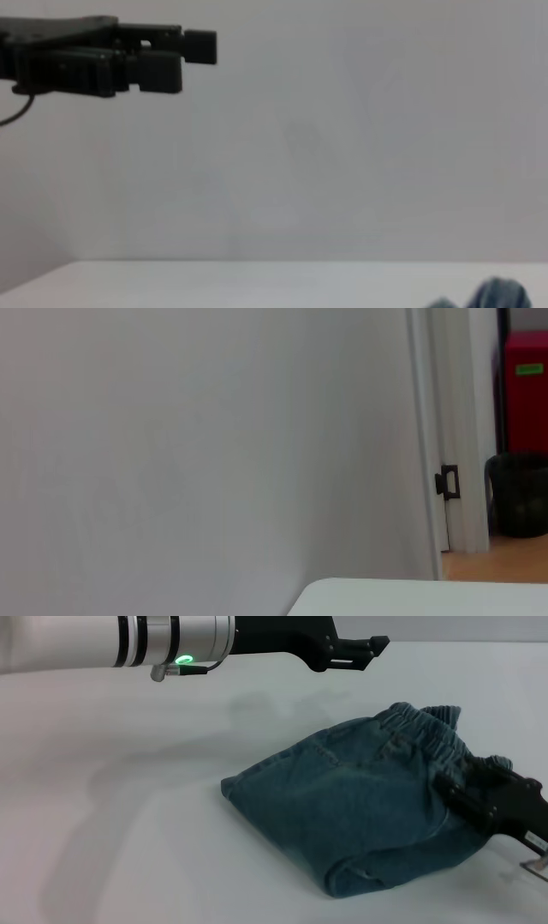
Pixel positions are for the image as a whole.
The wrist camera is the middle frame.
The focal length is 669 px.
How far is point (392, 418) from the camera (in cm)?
122.2
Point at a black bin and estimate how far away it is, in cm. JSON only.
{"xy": [523, 495], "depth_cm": 237.2}
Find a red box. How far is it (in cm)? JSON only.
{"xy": [531, 384], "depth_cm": 265.4}
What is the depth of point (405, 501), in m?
1.30
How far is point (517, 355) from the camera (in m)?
2.63
